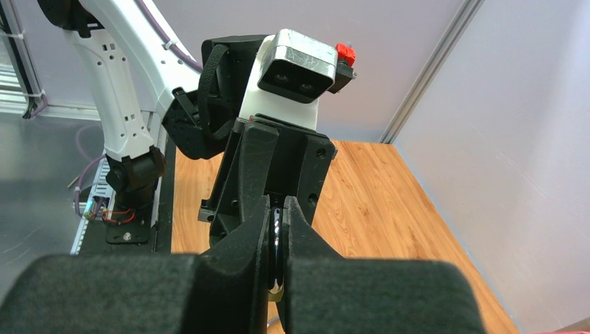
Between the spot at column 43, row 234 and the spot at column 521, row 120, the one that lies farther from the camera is the spot at column 521, row 120.
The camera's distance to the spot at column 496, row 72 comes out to 28.0 inches.
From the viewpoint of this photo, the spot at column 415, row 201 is 33.5 inches away.
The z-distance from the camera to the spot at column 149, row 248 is 21.3 inches.
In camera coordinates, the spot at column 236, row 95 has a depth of 10.3 inches.
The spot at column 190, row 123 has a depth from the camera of 12.2 inches.
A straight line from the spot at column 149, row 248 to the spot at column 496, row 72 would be 33.6 inches long.
